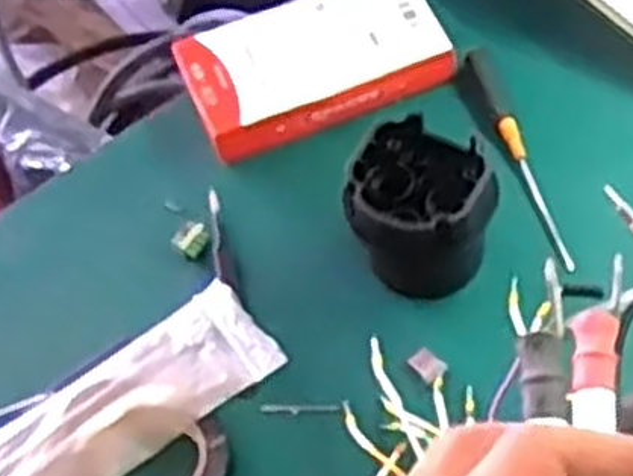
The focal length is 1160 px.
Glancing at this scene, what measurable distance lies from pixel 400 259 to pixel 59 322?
21.3cm

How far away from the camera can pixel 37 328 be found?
0.69 m

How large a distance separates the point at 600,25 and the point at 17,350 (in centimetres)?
39.1

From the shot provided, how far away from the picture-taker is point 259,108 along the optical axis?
680 millimetres

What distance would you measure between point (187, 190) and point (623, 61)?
26.6cm

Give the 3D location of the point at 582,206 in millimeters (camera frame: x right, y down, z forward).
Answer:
(147, -18, 634)

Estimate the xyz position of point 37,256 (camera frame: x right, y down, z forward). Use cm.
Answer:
(-15.3, 1.2, 67.4)

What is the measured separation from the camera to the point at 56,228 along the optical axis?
2.209ft

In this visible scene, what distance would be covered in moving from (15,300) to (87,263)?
44 millimetres

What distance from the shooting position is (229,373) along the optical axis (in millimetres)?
583

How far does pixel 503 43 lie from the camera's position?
2.284 feet

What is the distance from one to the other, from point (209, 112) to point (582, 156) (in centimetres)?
21.4

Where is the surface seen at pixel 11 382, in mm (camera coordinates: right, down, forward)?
(-172, 84, 688)

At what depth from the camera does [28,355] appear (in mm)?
688

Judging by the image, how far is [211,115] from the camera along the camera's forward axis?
68.5 cm

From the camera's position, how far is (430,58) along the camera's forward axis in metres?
0.69

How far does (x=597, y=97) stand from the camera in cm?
67.0
